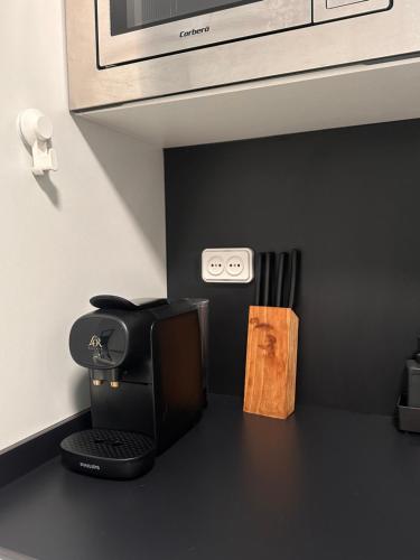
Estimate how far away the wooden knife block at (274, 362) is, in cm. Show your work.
Endpoints: (274, 306), (268, 417)
Real size ≈ 23.2 cm
Size in pixels = √((274 − 268)² + (417 − 306)²) = 111 px
Focal length ≈ 440 px
Distance from the camera = focal length × real size / size in pixels = 440 × 23.2 / 111 = 92.0 cm
